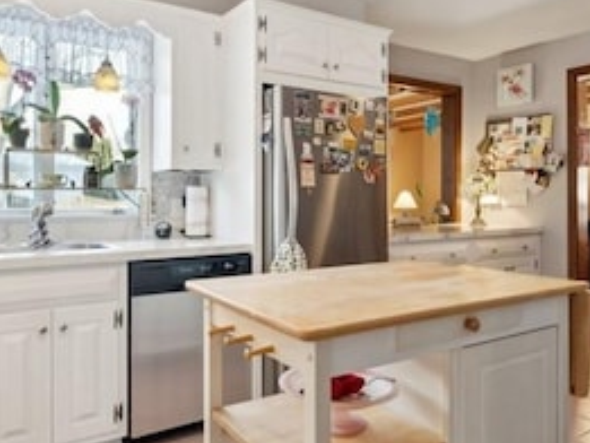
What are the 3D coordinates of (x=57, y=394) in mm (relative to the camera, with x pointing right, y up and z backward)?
(-991, -720, -2238)

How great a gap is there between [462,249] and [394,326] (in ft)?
10.3

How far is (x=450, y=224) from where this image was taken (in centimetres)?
492

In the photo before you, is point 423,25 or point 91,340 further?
point 423,25

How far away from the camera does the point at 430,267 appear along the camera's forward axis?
1.80 meters

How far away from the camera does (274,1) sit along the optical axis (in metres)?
2.94

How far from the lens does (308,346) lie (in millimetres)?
1089

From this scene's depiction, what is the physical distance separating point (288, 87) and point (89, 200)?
1.24m

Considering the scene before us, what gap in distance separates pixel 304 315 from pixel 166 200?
84.7 inches

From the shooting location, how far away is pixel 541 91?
456 cm

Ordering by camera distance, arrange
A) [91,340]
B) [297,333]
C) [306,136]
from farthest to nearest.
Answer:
[306,136]
[91,340]
[297,333]

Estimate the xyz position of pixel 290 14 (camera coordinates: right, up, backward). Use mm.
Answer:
(-27, 1121, -2925)

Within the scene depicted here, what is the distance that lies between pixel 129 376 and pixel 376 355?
161 centimetres

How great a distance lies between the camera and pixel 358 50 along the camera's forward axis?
3.21 m

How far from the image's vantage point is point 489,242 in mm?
4289

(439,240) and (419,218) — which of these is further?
(419,218)

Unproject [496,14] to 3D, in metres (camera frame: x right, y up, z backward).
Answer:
(1.41, 1.45, -3.82)

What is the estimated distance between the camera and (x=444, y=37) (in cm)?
434

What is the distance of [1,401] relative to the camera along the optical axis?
6.95 feet

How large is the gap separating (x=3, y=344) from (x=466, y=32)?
380 centimetres

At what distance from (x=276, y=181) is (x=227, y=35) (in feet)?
3.03

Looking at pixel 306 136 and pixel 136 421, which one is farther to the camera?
pixel 306 136

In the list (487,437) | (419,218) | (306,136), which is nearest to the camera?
(487,437)
